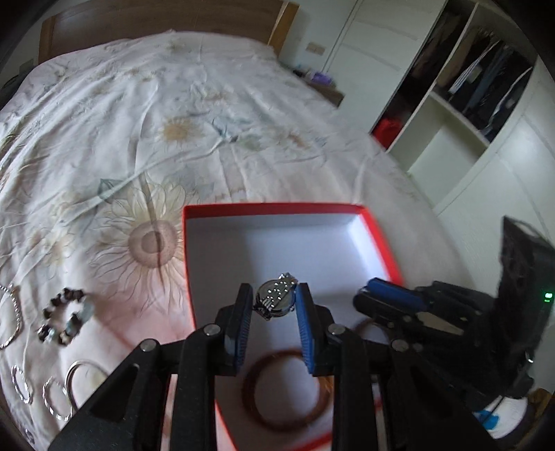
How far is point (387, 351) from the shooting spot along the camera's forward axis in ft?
0.217

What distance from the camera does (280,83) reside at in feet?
2.075

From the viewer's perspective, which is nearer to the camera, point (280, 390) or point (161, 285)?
point (280, 390)

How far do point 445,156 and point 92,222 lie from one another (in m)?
1.943

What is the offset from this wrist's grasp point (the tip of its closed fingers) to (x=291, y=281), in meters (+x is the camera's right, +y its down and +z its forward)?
(0.011, -0.006, -0.003)

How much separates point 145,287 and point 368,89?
5.500 feet

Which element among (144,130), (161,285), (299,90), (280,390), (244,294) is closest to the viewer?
(244,294)

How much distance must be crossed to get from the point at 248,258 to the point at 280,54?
1773mm

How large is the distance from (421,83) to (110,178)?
1591mm

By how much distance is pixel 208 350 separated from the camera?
69mm

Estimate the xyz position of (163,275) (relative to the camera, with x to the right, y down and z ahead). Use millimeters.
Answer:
(-96, 36, 164)

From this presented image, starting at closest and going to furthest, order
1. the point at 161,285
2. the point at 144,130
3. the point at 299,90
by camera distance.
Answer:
the point at 161,285, the point at 144,130, the point at 299,90

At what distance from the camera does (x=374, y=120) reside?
1216 millimetres

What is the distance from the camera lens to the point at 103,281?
13.3 centimetres

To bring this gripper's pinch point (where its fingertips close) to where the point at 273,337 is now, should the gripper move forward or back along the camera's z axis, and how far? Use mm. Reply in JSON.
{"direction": "forward", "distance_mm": 32}

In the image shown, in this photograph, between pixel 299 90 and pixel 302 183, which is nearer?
pixel 302 183

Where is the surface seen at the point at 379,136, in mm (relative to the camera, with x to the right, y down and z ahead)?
(751, -692, 1281)

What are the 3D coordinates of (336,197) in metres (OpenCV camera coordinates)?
(0.086, -0.050, 0.283)

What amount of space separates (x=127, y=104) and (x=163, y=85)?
13.4 centimetres

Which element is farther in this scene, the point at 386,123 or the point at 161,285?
the point at 386,123

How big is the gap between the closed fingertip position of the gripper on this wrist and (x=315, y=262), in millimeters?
98

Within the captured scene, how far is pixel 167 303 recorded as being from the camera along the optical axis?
153mm

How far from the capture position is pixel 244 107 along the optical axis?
38.8 cm

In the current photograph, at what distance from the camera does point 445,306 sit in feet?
0.430

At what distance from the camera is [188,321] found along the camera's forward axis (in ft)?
0.496

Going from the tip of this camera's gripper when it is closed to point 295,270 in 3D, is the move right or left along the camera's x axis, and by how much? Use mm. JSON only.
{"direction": "right", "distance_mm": 20}

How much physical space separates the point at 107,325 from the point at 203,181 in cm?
18.1
